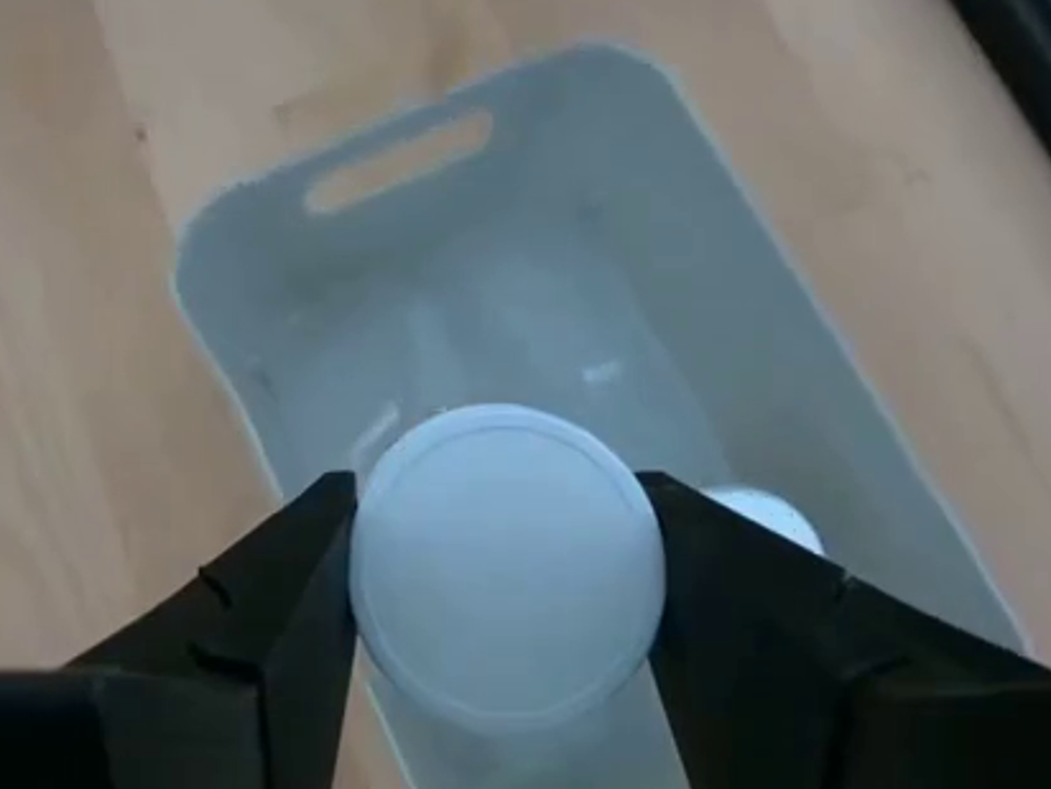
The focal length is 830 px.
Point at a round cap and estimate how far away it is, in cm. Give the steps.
Pixel: (503, 552)
Opposite edges: (507, 407), (507, 731)
Span in the image = 731 - 407 = 324 px
True span ≈ 3.3 cm
Depth = focal length × true span / span in the image = 830 × 3.3 / 324 = 8.5 cm
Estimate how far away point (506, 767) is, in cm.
24.4
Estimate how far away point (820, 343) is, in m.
0.21
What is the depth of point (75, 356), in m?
0.28
